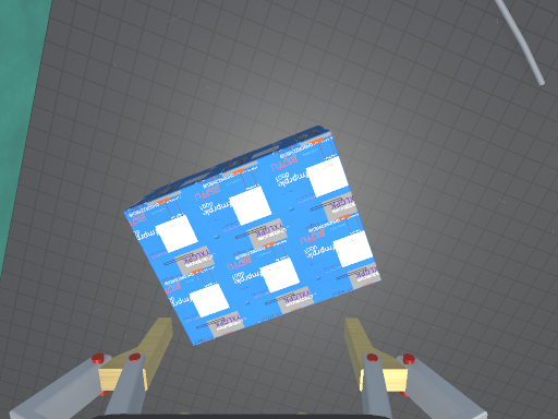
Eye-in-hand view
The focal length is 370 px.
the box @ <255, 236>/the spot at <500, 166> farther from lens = spot at <500, 166>
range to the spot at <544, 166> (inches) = 14.0
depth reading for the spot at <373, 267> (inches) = 11.6
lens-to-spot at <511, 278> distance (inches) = 15.2
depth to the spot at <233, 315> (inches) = 12.0
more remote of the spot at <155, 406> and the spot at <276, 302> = spot at <155, 406>
